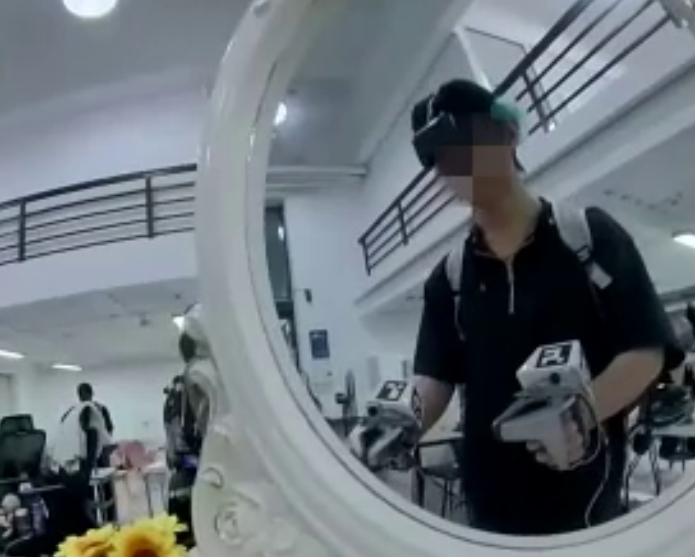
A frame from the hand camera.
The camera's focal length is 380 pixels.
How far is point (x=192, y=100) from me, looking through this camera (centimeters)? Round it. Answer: 438
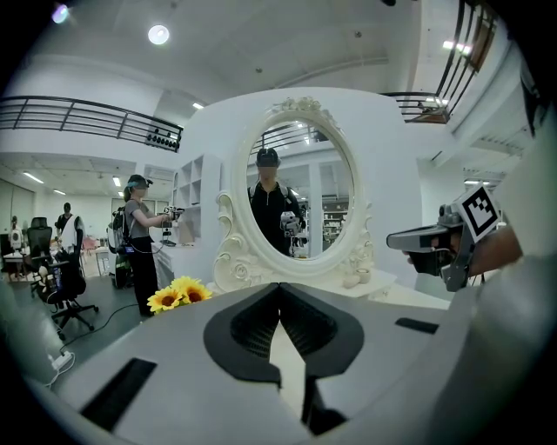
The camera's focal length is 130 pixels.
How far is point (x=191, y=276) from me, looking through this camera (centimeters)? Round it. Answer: 119
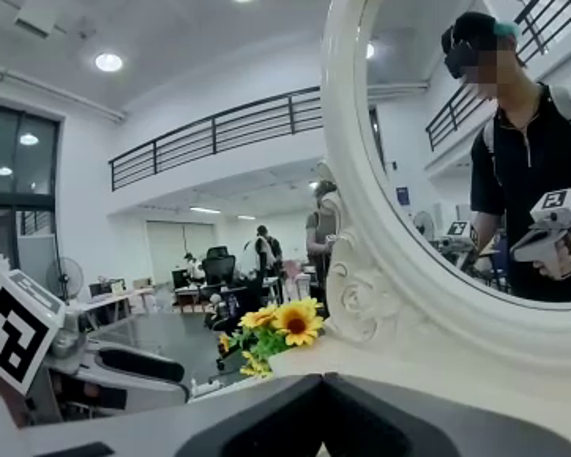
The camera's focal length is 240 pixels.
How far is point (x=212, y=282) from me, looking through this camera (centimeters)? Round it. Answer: 321
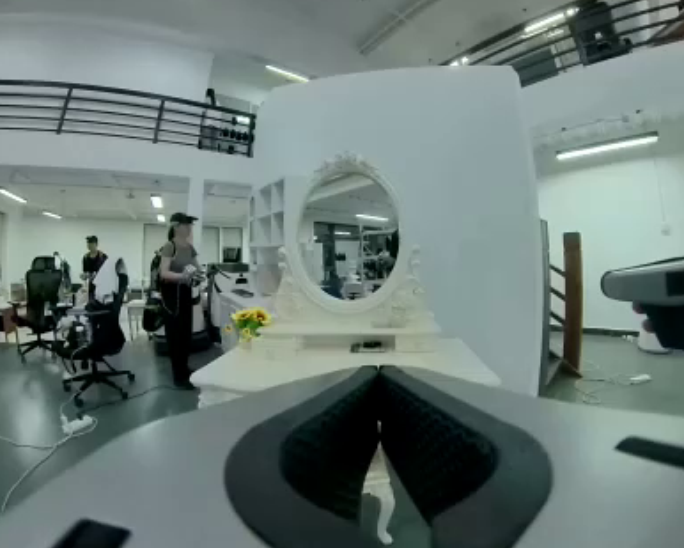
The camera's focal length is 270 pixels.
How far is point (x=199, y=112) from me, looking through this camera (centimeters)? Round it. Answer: 369
